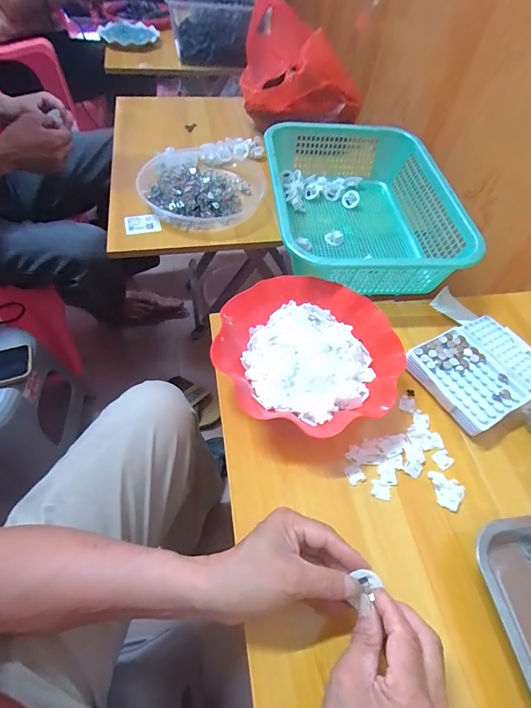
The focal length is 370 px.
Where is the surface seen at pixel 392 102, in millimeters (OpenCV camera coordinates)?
(376, -745, 1083)

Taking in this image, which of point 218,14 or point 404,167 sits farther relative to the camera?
point 218,14

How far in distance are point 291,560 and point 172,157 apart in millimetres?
754

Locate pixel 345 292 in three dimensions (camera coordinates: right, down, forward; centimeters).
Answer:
(11.0, -8.6, 50.5)

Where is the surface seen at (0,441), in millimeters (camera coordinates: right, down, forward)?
(-496, 163, 683)

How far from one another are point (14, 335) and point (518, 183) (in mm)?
1024

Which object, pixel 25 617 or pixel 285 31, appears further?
pixel 285 31

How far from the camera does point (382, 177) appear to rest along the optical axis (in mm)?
770

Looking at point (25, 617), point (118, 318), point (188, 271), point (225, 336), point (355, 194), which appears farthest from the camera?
point (188, 271)

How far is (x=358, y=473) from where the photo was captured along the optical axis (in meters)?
0.422

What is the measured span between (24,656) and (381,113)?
4.586 feet

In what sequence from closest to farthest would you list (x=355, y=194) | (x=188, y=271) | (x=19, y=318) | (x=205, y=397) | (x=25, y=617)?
(x=25, y=617), (x=355, y=194), (x=19, y=318), (x=205, y=397), (x=188, y=271)

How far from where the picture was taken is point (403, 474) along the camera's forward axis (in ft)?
1.395

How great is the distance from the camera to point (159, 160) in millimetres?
739

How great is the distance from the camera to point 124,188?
2.681ft

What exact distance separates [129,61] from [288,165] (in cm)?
69.1

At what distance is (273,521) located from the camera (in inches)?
12.89

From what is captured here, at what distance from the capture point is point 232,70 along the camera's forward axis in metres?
1.249

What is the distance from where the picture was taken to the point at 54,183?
844 mm

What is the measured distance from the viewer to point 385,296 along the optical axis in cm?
59.4

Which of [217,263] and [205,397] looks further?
[217,263]

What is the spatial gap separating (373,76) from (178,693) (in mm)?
1548

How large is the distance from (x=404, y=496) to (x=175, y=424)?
11.05 inches
